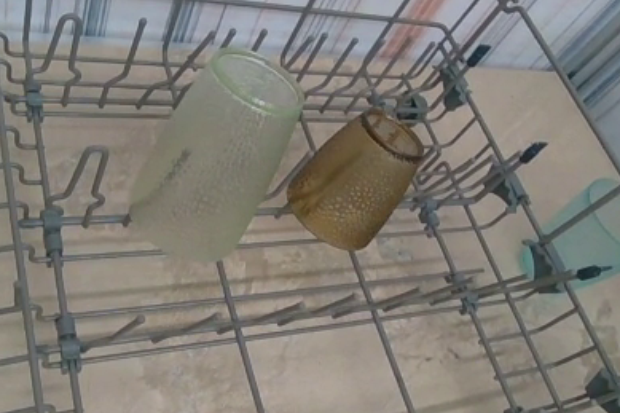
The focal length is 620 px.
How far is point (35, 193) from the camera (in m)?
0.444
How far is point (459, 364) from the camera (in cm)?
49.8
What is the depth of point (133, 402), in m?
0.392
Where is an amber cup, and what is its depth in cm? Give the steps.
Pixel: (357, 177)
Edges: (312, 233), (402, 125)
Apparent size = √((402 - 312)² + (233 - 125)²) = 141 px
True size ≈ 9.5 cm
Depth = focal length · true size / apparent size = 620 · 9.5 / 141 = 41.8 cm
